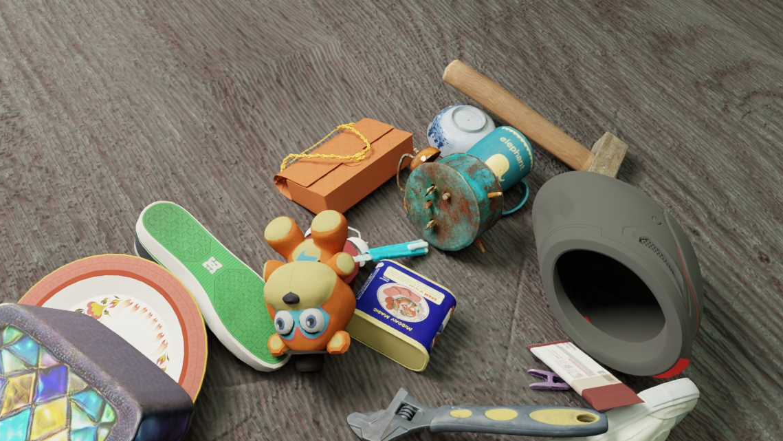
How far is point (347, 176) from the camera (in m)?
0.848
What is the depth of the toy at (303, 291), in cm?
69.9
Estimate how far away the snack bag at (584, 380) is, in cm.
71.7
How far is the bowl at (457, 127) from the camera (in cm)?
96.3
